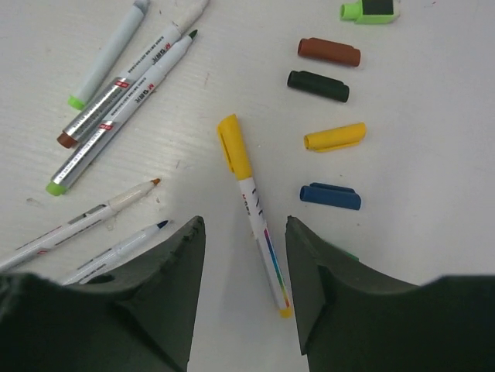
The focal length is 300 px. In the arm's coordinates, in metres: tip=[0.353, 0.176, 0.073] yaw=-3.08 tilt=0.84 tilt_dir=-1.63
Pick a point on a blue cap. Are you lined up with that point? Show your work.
Blue cap: at (339, 197)
Going straight down, the gripper lands at: (234, 210)
Gap right in the image ~ 0.071 m
Gap up in the image ~ 0.009 m
Image right, in the arm's axes = (cos(yaw), sin(yaw)) = (cos(-3.08), sin(-3.08)) = (-0.998, -0.062)
Image up, in the arm's axes = (-sin(yaw), cos(yaw)) = (0.062, -0.998)
Move = gap right * image right + gap up * image up = 0.071 * (-0.998, -0.062) + 0.009 * (0.062, -0.998) = (-0.070, -0.013) m
Target = tip + move = (0.353, 0.176) + (-0.070, -0.013) = (0.283, 0.163) m
Length of the move = sqrt((-0.070)**2 + (-0.013)**2) = 0.071 m
Lined up (within 0.02 m)? 0.071 >= 0.02, so no
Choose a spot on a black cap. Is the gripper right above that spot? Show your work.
Black cap: at (303, 80)
Going straight down, the gripper lands at: (234, 210)
Gap right in the image ~ 0.044 m
Gap up in the image ~ 0.086 m
Image right, in the arm's axes = (cos(yaw), sin(yaw)) = (cos(-3.08), sin(-3.08)) = (-0.998, -0.062)
Image up, in the arm's axes = (-sin(yaw), cos(yaw)) = (0.062, -0.998)
Move = gap right * image right + gap up * image up = 0.044 * (-0.998, -0.062) + 0.086 * (0.062, -0.998) = (-0.039, -0.089) m
Target = tip + move = (0.353, 0.176) + (-0.039, -0.089) = (0.314, 0.087) m
Length of the move = sqrt((-0.039)**2 + (-0.089)**2) = 0.097 m
Lined up (within 0.02 m)? 0.097 >= 0.02, so no
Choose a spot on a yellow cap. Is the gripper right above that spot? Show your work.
Yellow cap: at (348, 136)
Going straight down, the gripper lands at: (234, 210)
Gap right in the image ~ 0.077 m
Gap up in the image ~ 0.050 m
Image right, in the arm's axes = (cos(yaw), sin(yaw)) = (cos(-3.08), sin(-3.08)) = (-0.998, -0.062)
Image up, in the arm's axes = (-sin(yaw), cos(yaw)) = (0.062, -0.998)
Move = gap right * image right + gap up * image up = 0.077 * (-0.998, -0.062) + 0.050 * (0.062, -0.998) = (-0.074, -0.055) m
Target = tip + move = (0.353, 0.176) + (-0.074, -0.055) = (0.279, 0.121) m
Length of the move = sqrt((-0.074)**2 + (-0.055)**2) = 0.092 m
Lined up (within 0.02 m)? 0.092 >= 0.02, so no
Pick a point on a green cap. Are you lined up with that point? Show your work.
Green cap: at (54, 189)
Going straight down, the gripper lands at: (234, 210)
Gap right in the image ~ -0.109 m
Gap up in the image ~ 0.015 m
Image right, in the arm's axes = (cos(yaw), sin(yaw)) = (cos(-3.08), sin(-3.08)) = (-0.998, -0.062)
Image up, in the arm's axes = (-sin(yaw), cos(yaw)) = (0.062, -0.998)
Move = gap right * image right + gap up * image up = -0.109 * (-0.998, -0.062) + 0.015 * (0.062, -0.998) = (0.110, -0.008) m
Target = tip + move = (0.353, 0.176) + (0.110, -0.008) = (0.463, 0.168) m
Length of the move = sqrt(0.110**2 + (-0.008)**2) = 0.110 m
Lined up (within 0.02 m)? 0.110 >= 0.02, so no
